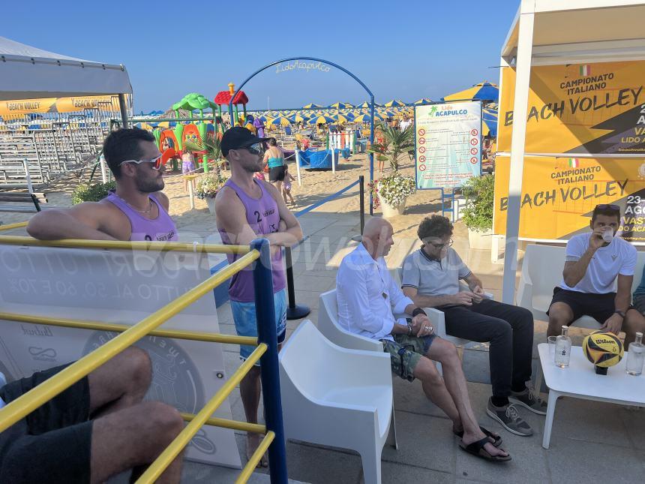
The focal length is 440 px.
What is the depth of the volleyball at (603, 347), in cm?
252.1
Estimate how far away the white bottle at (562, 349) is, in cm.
263.1
